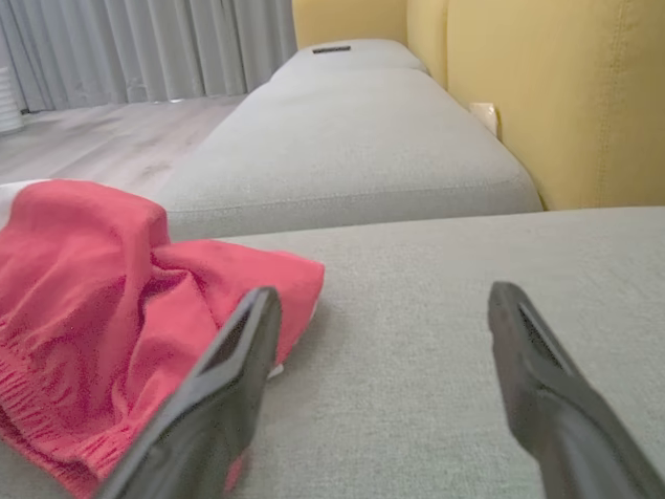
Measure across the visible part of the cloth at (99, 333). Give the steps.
True span ≈ 13.5 cm
Edge pixels: (48, 472), (149, 201)
Span in the image = √((149 - 48)² + (472 - 201)²) = 289 px
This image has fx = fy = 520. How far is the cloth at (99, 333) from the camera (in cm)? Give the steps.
Depth = focal length × true span / span in the image = 520 × 13.5 / 289 = 24.3 cm
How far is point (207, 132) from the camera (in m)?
2.655
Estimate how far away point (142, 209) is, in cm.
27.2
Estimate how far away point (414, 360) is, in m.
0.284
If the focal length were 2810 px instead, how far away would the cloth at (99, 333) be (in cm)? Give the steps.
Depth = focal length × true span / span in the image = 2810 × 13.5 / 289 = 131.3 cm
